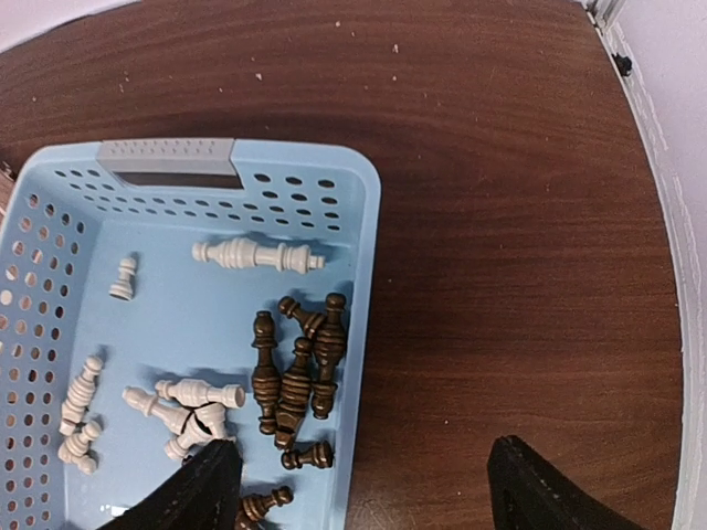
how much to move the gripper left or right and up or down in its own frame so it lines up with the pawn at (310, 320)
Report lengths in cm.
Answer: left by 2.8 centimeters / down by 2.2 centimeters
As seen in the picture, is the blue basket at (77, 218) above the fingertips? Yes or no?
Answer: yes
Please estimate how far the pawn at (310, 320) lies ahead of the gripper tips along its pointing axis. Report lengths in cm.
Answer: 10.7 centimeters
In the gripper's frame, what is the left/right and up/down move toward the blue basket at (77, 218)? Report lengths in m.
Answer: left by 0.202 meters / up by 0.030 meters
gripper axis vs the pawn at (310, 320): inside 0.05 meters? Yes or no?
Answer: yes
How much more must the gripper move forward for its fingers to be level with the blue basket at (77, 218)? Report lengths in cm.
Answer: 14.5 centimeters
